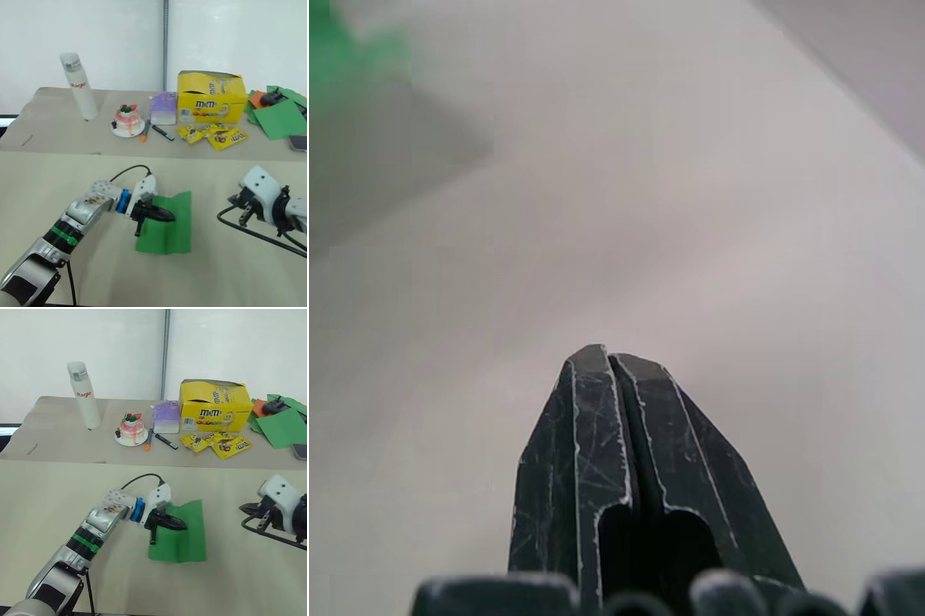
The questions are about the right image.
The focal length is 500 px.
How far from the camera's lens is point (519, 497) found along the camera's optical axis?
0.206ft

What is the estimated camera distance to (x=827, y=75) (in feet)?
0.68

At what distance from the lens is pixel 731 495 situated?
0.206ft

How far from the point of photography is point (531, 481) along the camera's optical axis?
0.208 ft

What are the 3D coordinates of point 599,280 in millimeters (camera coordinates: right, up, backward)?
(-6, 8, -152)

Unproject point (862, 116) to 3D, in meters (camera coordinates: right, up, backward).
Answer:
(0.097, 0.076, -0.203)

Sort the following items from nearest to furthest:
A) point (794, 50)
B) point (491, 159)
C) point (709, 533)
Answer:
1. point (709, 533)
2. point (491, 159)
3. point (794, 50)

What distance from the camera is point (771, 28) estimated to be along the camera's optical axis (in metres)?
0.21

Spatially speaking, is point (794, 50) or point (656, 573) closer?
point (656, 573)

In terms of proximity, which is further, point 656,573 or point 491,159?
point 491,159

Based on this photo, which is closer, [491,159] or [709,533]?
[709,533]

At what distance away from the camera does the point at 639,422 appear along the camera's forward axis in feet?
0.23

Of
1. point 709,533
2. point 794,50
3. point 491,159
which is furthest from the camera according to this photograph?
point 794,50

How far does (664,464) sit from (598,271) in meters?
0.10

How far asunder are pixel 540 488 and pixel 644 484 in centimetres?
1.3

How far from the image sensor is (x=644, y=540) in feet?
0.20

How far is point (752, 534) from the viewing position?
60 millimetres

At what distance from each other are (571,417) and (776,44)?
19.7 centimetres

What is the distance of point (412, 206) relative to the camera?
14.9 centimetres

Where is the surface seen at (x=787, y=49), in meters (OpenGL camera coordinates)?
(0.069, 0.105, -0.207)
